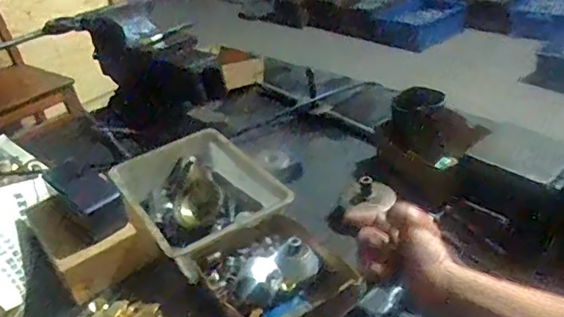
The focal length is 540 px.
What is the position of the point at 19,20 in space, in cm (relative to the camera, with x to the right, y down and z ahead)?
(-91.7, -48.1, 187.5)

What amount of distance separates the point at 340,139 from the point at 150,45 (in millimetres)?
404

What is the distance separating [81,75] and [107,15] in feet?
2.80

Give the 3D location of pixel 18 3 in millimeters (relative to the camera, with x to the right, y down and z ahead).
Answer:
(-917, -542, 1871)

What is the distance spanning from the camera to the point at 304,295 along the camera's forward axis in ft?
1.98

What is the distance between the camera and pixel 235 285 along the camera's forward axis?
602 millimetres

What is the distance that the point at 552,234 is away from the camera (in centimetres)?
58.3

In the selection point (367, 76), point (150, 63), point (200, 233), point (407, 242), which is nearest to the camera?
point (407, 242)

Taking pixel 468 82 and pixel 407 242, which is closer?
pixel 407 242

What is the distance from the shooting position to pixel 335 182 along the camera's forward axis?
788mm

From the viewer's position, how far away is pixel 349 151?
87.8cm

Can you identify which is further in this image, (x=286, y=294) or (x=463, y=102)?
(x=463, y=102)

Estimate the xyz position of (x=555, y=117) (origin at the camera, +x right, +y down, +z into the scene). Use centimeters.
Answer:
(54.4, -8.2, 106.8)

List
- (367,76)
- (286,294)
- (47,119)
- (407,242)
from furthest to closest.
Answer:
(47,119), (367,76), (286,294), (407,242)

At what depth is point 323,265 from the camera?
2.031ft

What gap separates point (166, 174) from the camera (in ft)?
2.73

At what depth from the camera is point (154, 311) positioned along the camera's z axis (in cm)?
61.9

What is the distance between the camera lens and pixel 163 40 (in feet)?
3.30

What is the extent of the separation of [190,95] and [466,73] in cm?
54.3

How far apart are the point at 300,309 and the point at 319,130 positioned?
1.330 feet

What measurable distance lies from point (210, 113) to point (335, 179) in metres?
0.37

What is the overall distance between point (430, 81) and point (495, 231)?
0.53 meters

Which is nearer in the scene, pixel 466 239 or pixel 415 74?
pixel 466 239
